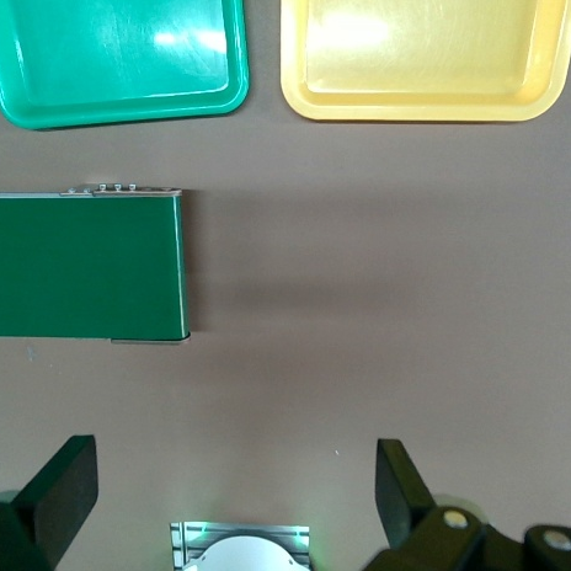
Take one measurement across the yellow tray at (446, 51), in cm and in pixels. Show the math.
Real span ≈ 26.4 cm
Edges: (282, 50), (570, 50)
Span in the image = 570 − 282 = 288 px
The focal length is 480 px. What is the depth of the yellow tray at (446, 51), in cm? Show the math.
Depth = focal length × real span / span in the image = 480 × 26.4 / 288 = 44.0 cm
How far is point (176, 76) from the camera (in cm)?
47.8
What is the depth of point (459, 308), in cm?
54.8
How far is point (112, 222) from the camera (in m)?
0.46
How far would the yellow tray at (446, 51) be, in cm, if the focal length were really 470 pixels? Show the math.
Depth = focal length × real span / span in the image = 470 × 26.4 / 288 = 43.1 cm
